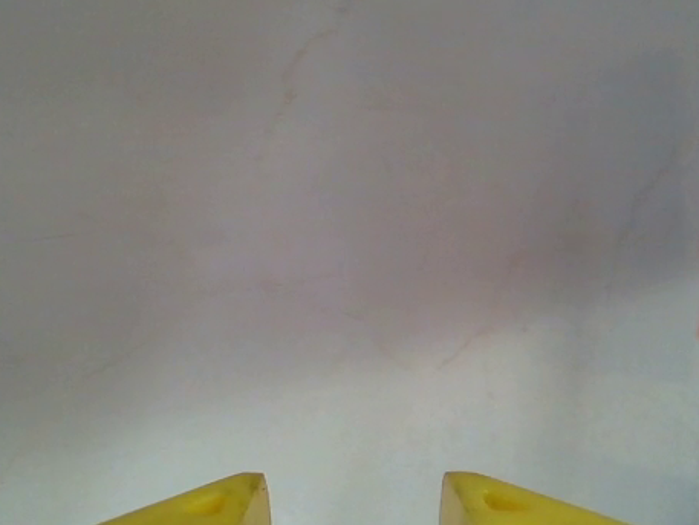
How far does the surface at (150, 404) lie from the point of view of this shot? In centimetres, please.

Its depth is about 21.4 centimetres.

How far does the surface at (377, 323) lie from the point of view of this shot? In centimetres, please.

Its depth is about 28.0 centimetres.

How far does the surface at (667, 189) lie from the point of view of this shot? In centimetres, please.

Its depth is about 45.8 centimetres.

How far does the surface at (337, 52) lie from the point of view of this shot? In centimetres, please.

Its depth is about 26.9 centimetres.

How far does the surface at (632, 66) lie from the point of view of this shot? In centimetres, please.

Its depth is about 42.9 centimetres.

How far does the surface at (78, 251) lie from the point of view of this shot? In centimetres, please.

Its depth is about 20.1 centimetres.

